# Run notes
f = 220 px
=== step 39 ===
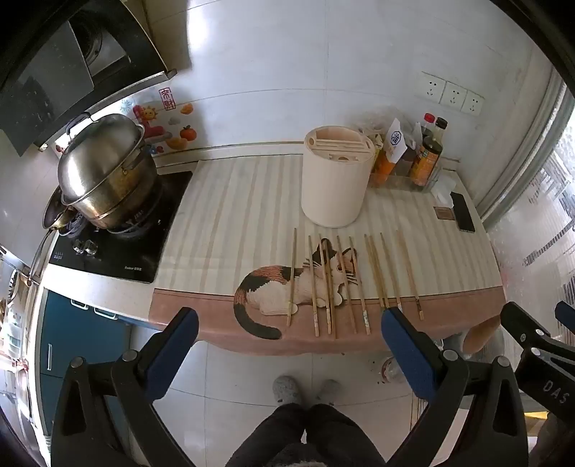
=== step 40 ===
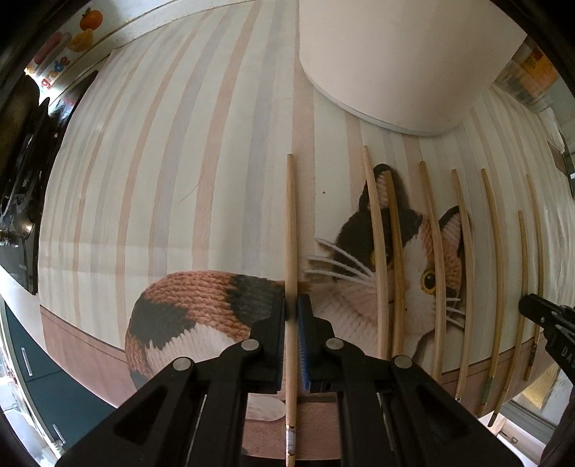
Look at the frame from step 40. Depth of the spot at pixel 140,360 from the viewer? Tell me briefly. That's 127mm.
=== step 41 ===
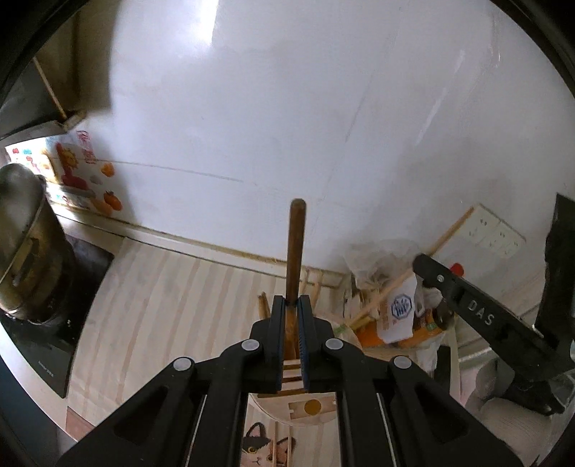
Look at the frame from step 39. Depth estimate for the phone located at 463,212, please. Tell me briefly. 530mm or so.
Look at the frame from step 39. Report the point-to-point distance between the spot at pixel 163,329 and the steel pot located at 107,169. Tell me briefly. Looks like 397mm.
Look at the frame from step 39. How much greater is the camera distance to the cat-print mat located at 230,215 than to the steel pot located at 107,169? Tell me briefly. It's 215mm deeper.
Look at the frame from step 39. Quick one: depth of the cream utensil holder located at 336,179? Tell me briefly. 391mm or so.
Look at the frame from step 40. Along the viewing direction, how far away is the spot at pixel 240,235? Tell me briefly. The camera is 132mm from the spot at pixel 240,235.
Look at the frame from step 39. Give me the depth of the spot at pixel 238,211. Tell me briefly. Depth: 561mm.
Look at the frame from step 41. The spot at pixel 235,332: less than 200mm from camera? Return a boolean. false
